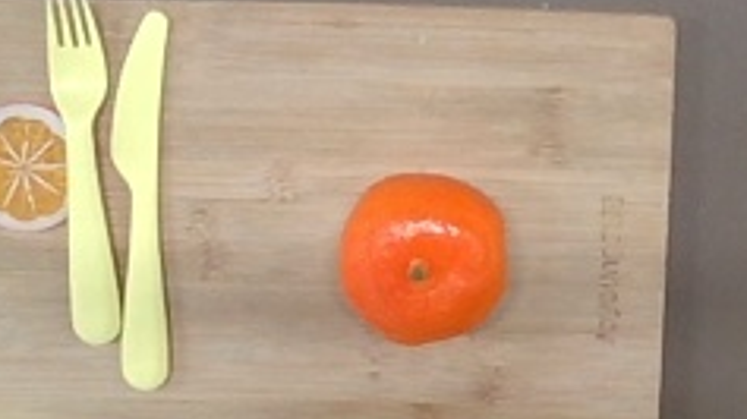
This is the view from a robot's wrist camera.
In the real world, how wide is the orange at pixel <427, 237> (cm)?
It measures about 6.9 cm.
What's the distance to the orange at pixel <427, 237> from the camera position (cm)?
Looks like 51.0 cm.
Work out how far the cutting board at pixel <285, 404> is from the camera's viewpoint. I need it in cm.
About 57.3 cm from the camera.
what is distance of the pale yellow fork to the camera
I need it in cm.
54.8 cm, roughly.
